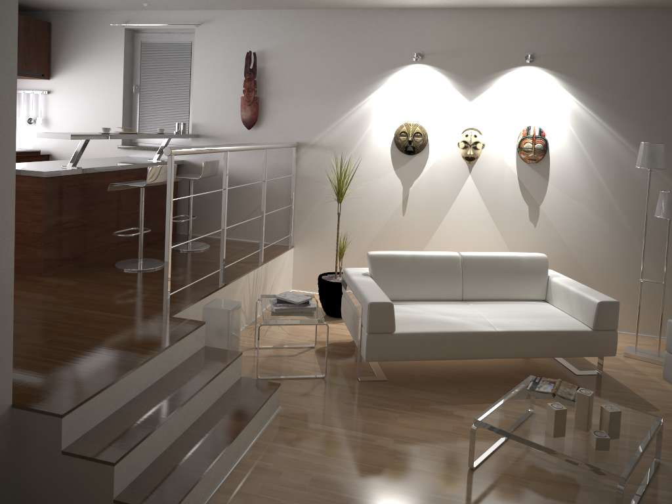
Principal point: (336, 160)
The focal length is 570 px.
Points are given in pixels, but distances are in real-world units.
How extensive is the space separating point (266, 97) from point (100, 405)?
3663 millimetres

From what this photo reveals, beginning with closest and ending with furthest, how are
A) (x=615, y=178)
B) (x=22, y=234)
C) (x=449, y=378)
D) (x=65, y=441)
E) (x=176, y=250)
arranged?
(x=65, y=441)
(x=449, y=378)
(x=22, y=234)
(x=615, y=178)
(x=176, y=250)

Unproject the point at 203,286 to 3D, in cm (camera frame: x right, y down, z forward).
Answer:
(-98, 93, 423)

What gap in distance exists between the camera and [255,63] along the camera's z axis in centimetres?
572

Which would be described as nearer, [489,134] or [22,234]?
[22,234]

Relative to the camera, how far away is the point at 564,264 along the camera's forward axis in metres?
5.10

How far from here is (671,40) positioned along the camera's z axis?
4796 mm

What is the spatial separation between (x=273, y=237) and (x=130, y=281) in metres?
1.81

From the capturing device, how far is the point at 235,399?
316 cm

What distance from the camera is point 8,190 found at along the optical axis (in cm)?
231

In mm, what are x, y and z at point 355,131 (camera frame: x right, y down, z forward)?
(187, -275, 5549)

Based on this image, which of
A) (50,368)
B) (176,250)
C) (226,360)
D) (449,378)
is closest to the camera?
(50,368)

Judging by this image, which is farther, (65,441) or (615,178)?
(615,178)

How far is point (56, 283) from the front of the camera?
163 inches

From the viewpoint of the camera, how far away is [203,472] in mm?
2487

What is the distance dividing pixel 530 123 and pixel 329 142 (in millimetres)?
1878

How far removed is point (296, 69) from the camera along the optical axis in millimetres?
5680

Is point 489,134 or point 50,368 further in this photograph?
point 489,134

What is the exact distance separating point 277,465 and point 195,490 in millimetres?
510

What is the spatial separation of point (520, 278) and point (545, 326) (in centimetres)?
60

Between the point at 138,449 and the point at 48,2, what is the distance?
4992 mm

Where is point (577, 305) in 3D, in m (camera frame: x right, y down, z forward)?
(1.72, 1.04, 4.10)

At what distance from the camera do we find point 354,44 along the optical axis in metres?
5.51
